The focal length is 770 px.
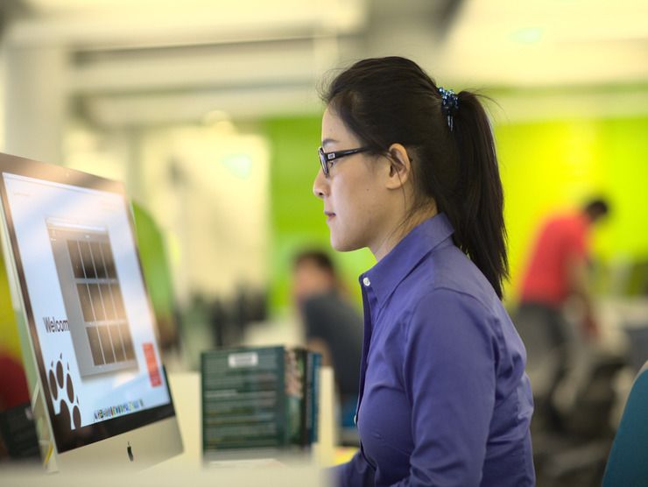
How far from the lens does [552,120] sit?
8.88m

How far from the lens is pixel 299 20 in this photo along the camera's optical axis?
5.55 meters

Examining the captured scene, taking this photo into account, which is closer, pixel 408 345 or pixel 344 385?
pixel 408 345

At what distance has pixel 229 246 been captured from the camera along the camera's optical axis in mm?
8398

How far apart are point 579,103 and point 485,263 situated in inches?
308

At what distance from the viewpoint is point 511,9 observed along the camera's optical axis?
496 centimetres

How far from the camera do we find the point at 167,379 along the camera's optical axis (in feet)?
4.78

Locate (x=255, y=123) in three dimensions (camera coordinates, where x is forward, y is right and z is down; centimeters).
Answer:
(902, -81, -140)

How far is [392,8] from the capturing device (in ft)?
21.4

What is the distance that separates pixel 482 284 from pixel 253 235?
769 cm

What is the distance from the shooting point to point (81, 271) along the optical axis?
4.01ft

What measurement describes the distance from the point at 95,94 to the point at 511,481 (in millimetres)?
6928

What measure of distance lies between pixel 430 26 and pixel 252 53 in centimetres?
155

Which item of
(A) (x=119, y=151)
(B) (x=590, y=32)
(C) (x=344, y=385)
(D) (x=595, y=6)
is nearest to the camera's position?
(C) (x=344, y=385)

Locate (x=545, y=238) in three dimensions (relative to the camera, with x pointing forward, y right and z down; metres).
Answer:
(5.65, 1.63, -0.04)

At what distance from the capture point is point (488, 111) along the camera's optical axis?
1466 millimetres

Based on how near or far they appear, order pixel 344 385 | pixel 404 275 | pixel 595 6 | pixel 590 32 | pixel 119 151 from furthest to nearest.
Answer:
pixel 119 151 > pixel 590 32 > pixel 595 6 > pixel 344 385 > pixel 404 275

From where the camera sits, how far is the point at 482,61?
21.3ft

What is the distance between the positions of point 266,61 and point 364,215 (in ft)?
18.4

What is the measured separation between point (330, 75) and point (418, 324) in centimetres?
61

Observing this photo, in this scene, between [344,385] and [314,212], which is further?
[314,212]

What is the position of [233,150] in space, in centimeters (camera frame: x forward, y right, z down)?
(873, -103, -106)

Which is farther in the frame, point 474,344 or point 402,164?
point 402,164
